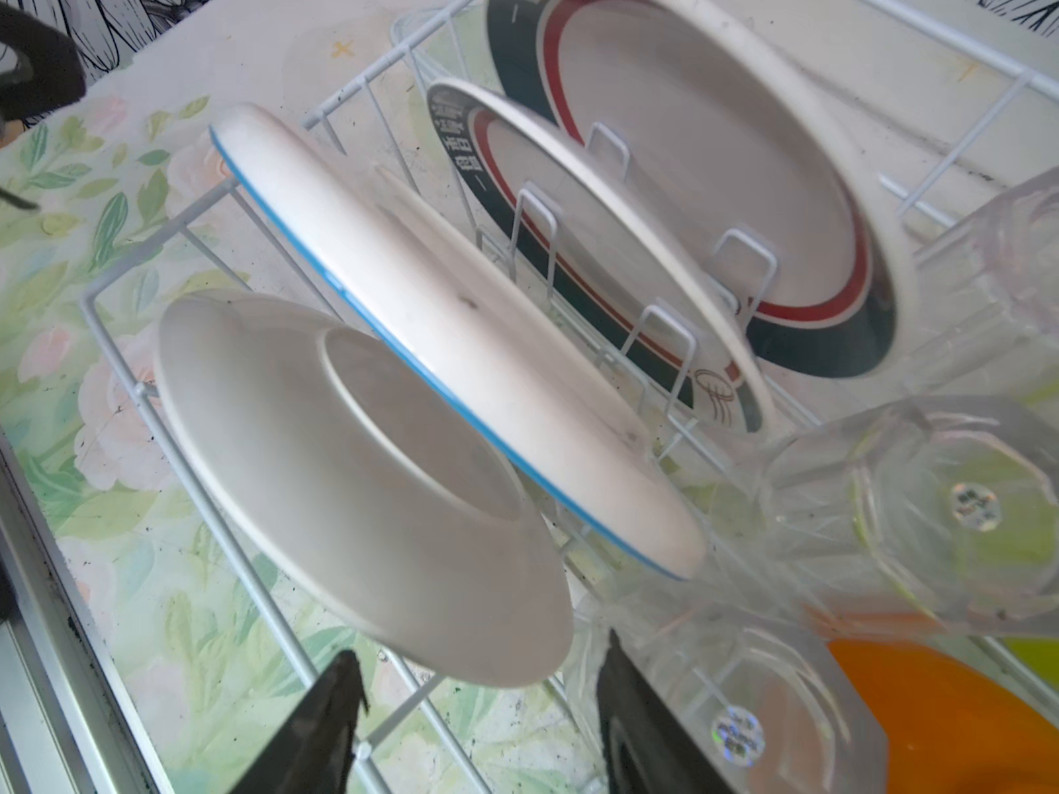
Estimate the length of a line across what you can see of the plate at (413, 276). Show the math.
Real span ≈ 13.8 cm
Edge pixels: (240, 106), (701, 562)
Span in pixels = √((701 − 240)² + (562 − 106)²) = 648 px
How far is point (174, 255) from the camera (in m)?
0.33
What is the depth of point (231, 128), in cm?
9.2
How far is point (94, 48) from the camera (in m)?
0.43
